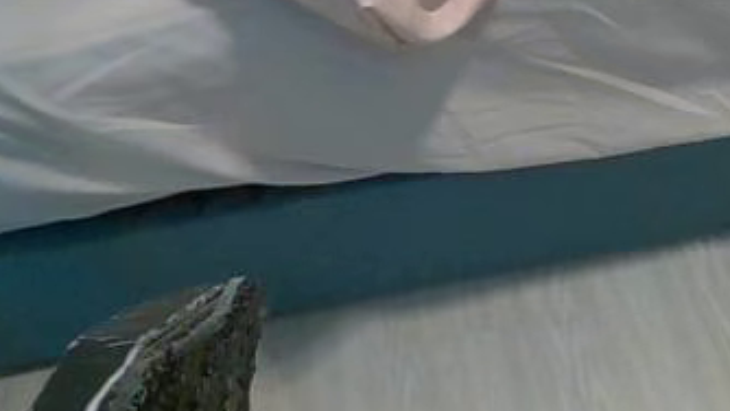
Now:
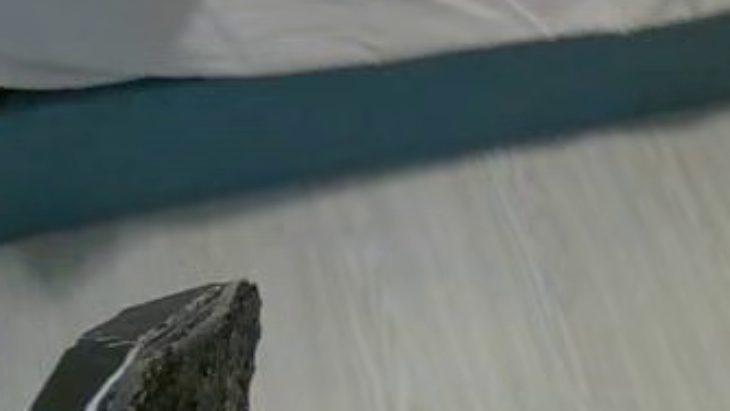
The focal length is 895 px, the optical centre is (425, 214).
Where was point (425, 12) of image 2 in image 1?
[642, 110]
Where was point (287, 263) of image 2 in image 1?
[498, 348]
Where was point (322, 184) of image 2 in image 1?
[527, 274]
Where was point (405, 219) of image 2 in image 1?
[609, 307]
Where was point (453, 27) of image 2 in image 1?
[667, 124]
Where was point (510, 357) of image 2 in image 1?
out of view
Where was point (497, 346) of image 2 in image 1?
out of view
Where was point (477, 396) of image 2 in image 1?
out of view
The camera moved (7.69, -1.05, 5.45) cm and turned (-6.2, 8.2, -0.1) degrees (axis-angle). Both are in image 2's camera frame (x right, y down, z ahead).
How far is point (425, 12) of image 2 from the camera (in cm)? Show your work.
In image 1: (642, 110)
Lens distortion: small
Corrected for the turn = (642, 110) rotated by (6.2, -8.2, 0.1) degrees = (513, 14)
Parallax in x = 513 - 425 = 88 px
Pixels from centre = 513 - 425 = 88 px
Depth = (focal length × move right - pixels from centre × move ahead) / parallax = (895 × 7.69 - 88 × 5.45) / 88 = (6882.55 - 479.6) / 88 = 6402.95 / 88 = 72.8 cm
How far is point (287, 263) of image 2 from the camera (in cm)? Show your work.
In image 1: (498, 348)
Lens distortion: small
Corrected for the turn = (498, 348) rotated by (6.2, -8.2, 0.1) degrees = (369, 250)
Parallax in x = 369 - 287 = 82 px
Pixels from centre = 369 - 425 = -56 px
Depth = (focal length × move right - pixels from centre × move ahead) / parallax = (895 × 7.69 - (-56) × 5.45) / 82 = (6882.55 - (-305.2)) / 82 = 7187.75 / 82 = 87.7 cm
